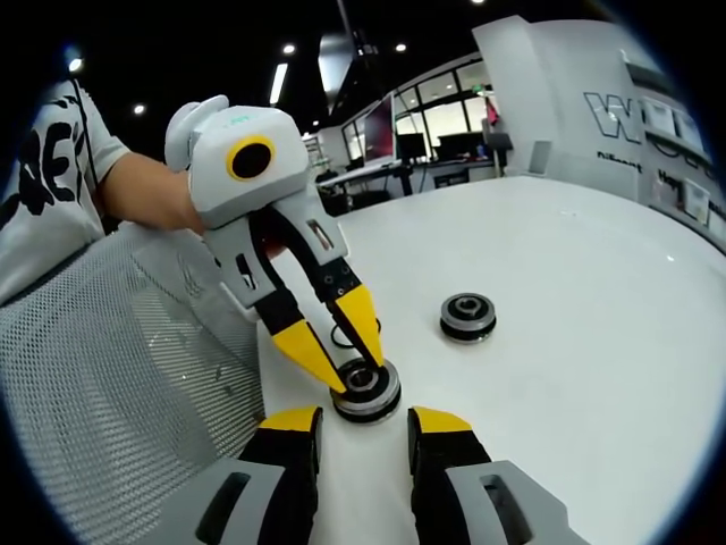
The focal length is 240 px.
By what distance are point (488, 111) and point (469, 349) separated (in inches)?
102.38

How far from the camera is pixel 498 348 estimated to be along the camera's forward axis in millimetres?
149

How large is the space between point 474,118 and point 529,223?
3206 millimetres

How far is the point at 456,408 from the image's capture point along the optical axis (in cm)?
12.0

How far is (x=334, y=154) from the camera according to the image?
4.560m

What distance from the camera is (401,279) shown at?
0.260 meters

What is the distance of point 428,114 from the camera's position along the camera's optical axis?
3.024m

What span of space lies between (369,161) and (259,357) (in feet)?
2.901

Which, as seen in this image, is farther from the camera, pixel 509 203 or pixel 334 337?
pixel 509 203

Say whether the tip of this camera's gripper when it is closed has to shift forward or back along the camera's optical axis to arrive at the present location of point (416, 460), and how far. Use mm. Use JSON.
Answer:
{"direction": "back", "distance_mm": 53}

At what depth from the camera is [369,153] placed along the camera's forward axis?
857mm

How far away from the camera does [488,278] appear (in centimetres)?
22.4

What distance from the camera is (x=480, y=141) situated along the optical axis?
2194 millimetres

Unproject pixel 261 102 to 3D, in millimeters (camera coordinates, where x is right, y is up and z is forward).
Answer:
(-1593, 2842, 2587)

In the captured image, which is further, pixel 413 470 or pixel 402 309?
pixel 402 309

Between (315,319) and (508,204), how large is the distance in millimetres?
483

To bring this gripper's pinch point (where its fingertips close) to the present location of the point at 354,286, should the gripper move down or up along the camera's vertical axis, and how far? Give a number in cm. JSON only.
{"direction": "up", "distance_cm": 6.3}

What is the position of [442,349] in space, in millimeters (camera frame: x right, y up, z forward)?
(55, -43, 163)

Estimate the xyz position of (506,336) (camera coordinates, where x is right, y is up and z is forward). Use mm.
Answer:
(105, -36, 155)

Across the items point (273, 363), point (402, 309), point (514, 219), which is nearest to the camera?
point (273, 363)

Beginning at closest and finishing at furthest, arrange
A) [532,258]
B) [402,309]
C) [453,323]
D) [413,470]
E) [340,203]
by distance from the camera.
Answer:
[413,470] < [453,323] < [402,309] < [532,258] < [340,203]

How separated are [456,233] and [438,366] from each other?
0.853 feet

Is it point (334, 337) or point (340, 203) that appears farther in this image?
point (340, 203)

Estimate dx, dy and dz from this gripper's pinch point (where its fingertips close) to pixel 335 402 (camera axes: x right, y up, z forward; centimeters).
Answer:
(-2.2, -0.4, 0.2)

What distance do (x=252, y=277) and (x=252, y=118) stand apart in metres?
0.092

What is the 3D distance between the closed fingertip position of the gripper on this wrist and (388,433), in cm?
2.3

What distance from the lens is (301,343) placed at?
12.2 centimetres
